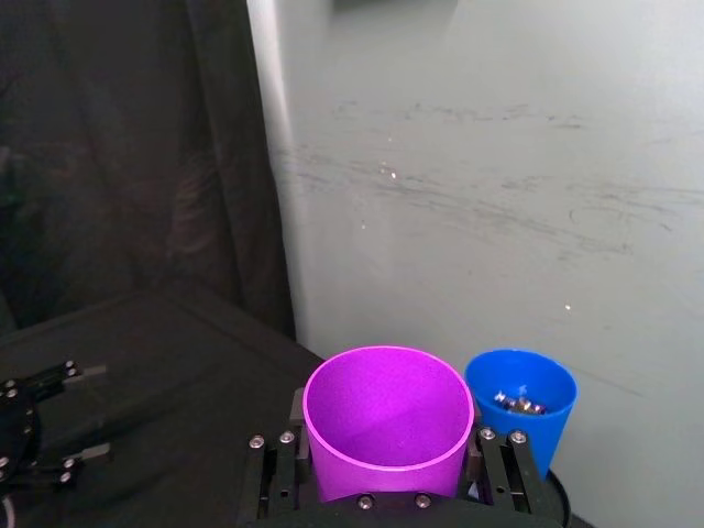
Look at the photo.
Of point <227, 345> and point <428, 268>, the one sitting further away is point <428, 268>.
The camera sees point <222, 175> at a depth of 84 cm.
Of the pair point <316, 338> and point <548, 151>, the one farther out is point <316, 338>.
